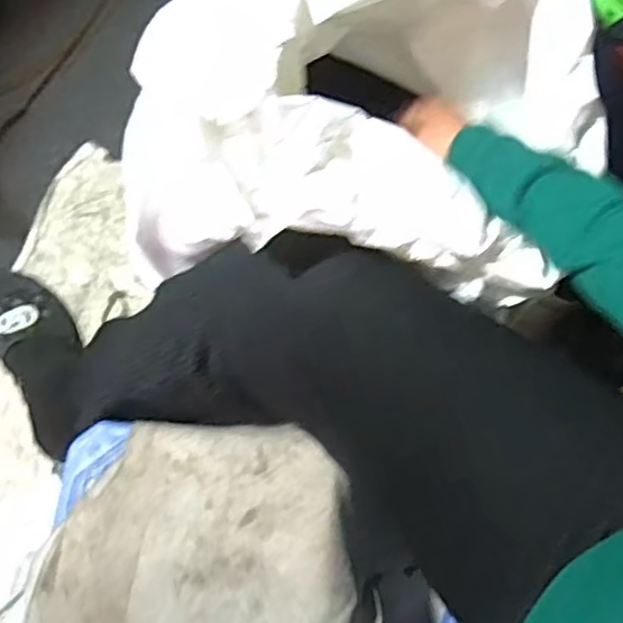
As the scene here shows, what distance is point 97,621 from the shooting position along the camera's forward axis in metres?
0.580

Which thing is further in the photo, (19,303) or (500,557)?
(19,303)

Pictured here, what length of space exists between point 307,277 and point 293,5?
184 millimetres

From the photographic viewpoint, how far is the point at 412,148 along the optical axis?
483 millimetres

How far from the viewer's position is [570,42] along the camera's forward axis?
0.520 meters

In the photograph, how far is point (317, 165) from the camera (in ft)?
1.526

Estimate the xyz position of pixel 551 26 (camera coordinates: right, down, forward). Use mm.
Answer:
(194, -230, 527)

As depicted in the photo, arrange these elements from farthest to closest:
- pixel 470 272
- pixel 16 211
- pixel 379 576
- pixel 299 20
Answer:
pixel 16 211, pixel 379 576, pixel 470 272, pixel 299 20

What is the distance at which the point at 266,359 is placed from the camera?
0.521 m

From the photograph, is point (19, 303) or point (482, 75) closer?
point (482, 75)

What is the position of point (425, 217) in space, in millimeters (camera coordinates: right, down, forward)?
(82, -68, 481)

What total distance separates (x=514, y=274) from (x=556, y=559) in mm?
200

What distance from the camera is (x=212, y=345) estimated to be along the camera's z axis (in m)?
0.523

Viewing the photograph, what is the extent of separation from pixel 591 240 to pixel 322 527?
1.065ft

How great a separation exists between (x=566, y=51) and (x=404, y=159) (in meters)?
0.174

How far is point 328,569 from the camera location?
0.581 metres

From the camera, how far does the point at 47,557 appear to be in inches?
23.27

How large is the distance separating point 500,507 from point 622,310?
17.2cm

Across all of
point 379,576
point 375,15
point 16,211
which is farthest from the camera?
point 16,211

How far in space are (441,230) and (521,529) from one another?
0.712 ft

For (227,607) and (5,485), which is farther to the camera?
(5,485)

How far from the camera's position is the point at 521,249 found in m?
0.503

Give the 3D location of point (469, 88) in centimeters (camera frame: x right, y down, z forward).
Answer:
(14.2, -19.9, 59.1)
